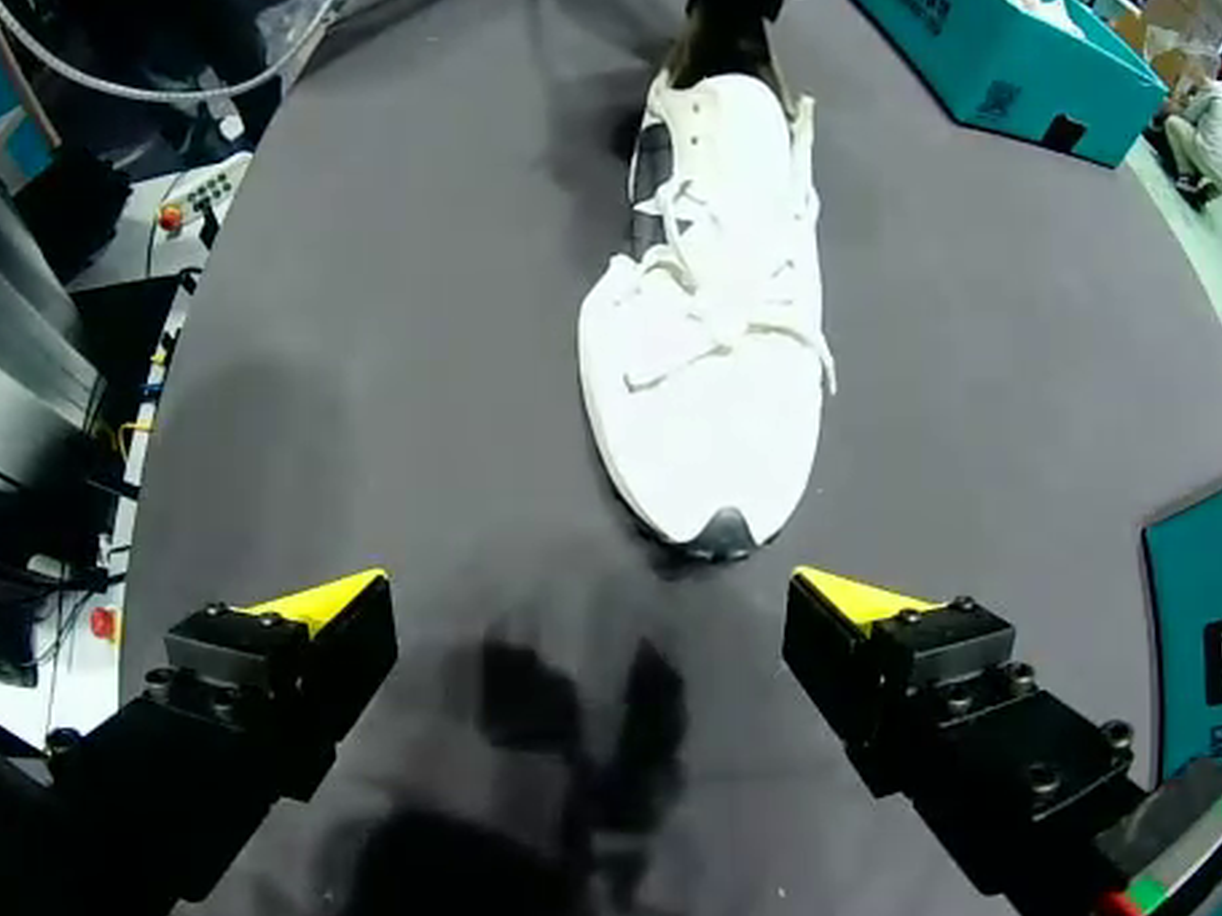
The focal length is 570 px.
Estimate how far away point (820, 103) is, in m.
0.412
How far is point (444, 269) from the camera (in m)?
0.308
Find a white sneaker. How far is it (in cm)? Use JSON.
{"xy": [705, 363], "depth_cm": 22.4}
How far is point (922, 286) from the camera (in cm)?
31.8
